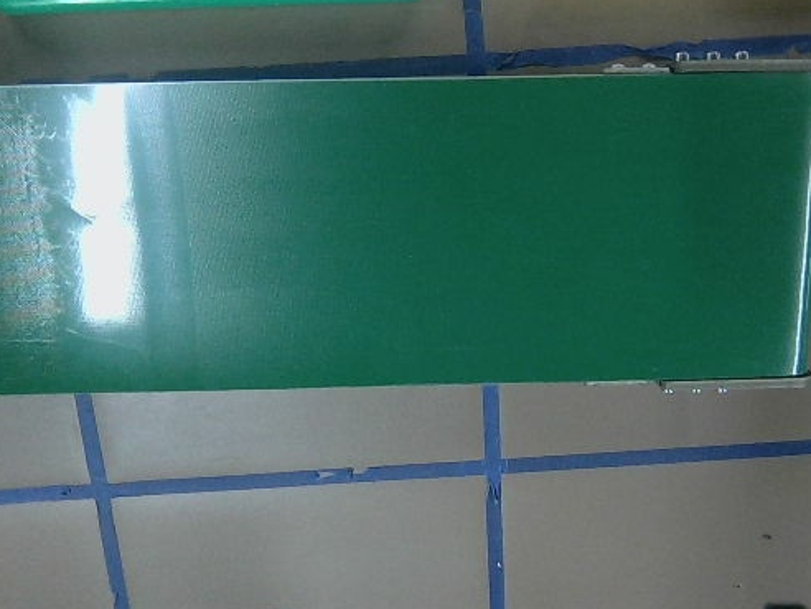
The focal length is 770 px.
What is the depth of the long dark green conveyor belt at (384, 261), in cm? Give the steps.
Real size ~ 14.6 cm
Edges: (382, 80), (387, 384)
Size in pixels = sqrt((387 - 382)**2 + (384 - 80)**2) = 304 px
Distance = focal length * real size / size in pixels = 770 * 14.6 / 304 = 37.0 cm
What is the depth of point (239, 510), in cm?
48.5
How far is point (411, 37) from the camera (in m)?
0.416
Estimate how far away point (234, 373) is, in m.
0.387
